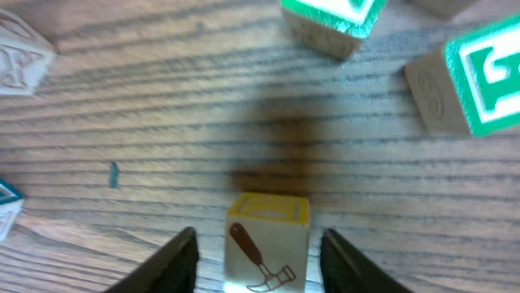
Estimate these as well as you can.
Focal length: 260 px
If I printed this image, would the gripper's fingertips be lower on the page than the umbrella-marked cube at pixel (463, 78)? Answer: yes
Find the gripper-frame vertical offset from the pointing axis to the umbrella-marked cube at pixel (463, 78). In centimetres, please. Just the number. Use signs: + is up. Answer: 5.7
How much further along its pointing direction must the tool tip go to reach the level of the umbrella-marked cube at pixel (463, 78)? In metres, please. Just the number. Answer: 0.005
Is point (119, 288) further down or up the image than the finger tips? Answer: down
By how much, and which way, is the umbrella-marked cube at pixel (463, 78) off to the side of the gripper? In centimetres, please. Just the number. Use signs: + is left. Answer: -6.0
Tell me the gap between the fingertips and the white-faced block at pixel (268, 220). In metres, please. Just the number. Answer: 0.014
